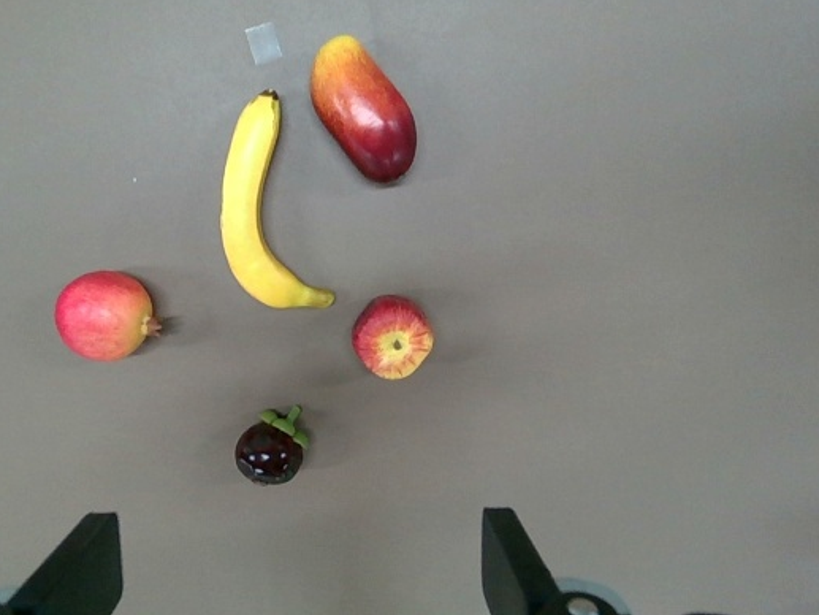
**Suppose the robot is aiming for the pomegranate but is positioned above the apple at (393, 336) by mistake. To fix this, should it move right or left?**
Left.

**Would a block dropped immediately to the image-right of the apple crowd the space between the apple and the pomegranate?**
No.

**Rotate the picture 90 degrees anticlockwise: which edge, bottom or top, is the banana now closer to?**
Bottom.

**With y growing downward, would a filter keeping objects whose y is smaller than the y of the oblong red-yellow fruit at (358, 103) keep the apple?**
No.

